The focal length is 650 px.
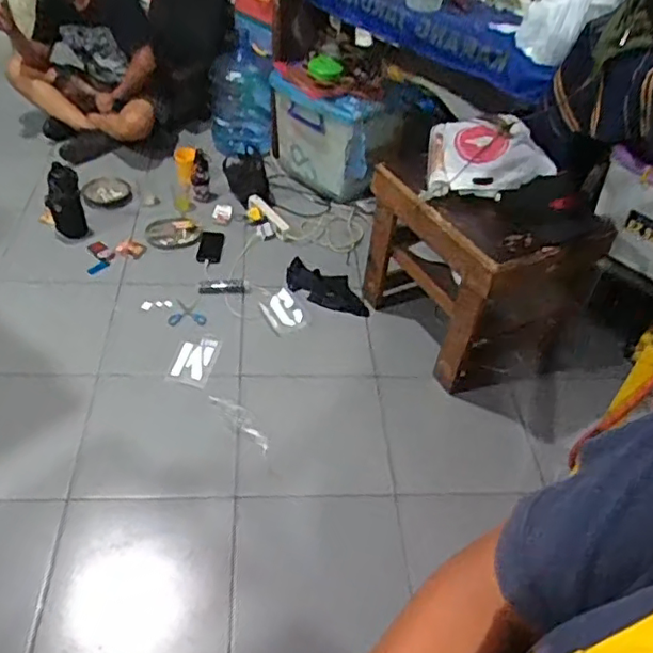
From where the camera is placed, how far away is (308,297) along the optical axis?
6.868 ft

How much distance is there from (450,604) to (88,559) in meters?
1.309

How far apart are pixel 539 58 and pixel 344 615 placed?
134.8 centimetres

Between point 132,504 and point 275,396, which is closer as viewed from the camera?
point 132,504

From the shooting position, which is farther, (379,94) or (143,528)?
(379,94)

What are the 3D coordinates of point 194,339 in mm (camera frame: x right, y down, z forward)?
(-389, 39, 1928)

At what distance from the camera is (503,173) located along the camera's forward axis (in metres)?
1.627

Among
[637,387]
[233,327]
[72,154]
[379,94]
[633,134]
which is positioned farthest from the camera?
[72,154]

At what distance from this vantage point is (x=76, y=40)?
254.0 cm

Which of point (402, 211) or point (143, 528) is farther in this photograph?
point (402, 211)

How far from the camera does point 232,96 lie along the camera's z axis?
2.717 meters

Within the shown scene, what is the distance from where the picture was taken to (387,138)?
2.157 metres

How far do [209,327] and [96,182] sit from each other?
86.1 centimetres

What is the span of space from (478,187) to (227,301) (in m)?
0.843

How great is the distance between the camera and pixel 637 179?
1.557 m

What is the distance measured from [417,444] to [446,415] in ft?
0.366

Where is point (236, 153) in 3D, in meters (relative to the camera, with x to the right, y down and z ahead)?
(-0.347, -0.666, 2.513)

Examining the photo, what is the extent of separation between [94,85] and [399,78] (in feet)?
4.203

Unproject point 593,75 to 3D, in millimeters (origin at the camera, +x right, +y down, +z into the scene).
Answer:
(599, -563, 1465)

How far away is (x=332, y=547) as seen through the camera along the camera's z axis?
149.2 cm

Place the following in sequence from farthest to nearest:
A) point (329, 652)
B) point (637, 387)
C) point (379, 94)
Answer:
point (379, 94) > point (329, 652) > point (637, 387)

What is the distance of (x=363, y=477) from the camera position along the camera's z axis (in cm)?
168.7

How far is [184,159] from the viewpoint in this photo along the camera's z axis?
2.468m
